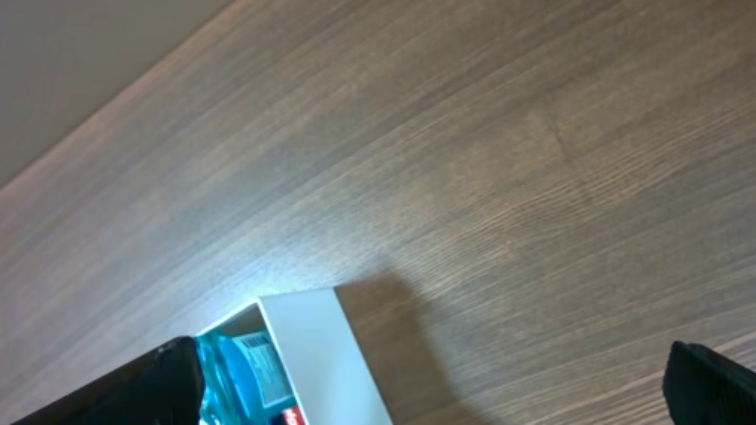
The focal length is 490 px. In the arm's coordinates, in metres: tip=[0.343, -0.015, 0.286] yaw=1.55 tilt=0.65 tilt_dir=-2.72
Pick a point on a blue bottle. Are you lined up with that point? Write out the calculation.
Blue bottle: pixel (246, 397)
Where the gripper would land if it went straight down: (566, 284)
Gap right in the image ~ -0.210 m
Gap up in the image ~ -0.076 m
Image right, in the arm's axes = (cos(yaw), sin(yaw)) = (cos(1.55), sin(1.55)) = (0.021, 1.000)
Image up, in the arm's axes = (-sin(yaw), cos(yaw)) = (-1.000, 0.021)
Move = gap right * image right + gap up * image up = -0.210 * (0.021, 1.000) + (-0.076) * (-1.000, 0.021) = (0.072, -0.212) m
New position = tip + move = (0.343, -0.015) + (0.072, -0.212) = (0.415, -0.227) m
Length of the move = sqrt(0.072**2 + (-0.212)**2) = 0.224 m
Lined up (within 0.02 m)? 0.224 >= 0.02, so no
